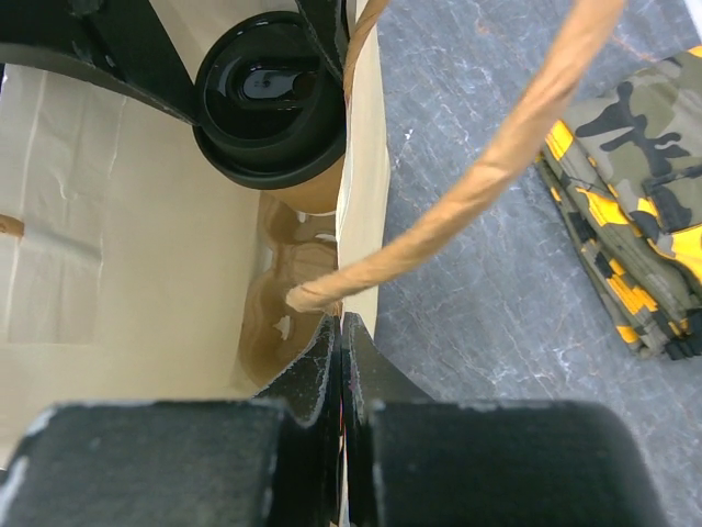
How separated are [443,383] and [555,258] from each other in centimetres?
17.4

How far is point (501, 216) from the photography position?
1.450 feet

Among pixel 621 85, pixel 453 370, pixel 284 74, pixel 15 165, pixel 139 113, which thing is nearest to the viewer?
pixel 15 165

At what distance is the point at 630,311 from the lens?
41.0 centimetres

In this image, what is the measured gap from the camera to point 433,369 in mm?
406

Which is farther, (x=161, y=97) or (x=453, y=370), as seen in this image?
(x=453, y=370)

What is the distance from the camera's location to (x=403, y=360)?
405 mm

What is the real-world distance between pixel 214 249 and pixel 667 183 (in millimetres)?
432

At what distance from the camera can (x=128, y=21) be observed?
158mm

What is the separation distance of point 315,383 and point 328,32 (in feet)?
0.384

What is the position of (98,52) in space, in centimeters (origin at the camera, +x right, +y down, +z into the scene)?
(-8.4, -7.1, 14.3)

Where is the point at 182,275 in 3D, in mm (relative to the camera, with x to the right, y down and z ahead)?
(-102, 6, 262)

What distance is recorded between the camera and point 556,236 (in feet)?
1.455

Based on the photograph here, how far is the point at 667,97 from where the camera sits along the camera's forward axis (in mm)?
441

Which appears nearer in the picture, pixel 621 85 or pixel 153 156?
pixel 153 156

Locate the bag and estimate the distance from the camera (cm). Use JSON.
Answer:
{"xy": [111, 220], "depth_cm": 20.3}

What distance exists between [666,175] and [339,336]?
45.7 cm

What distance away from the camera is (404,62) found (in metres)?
0.464
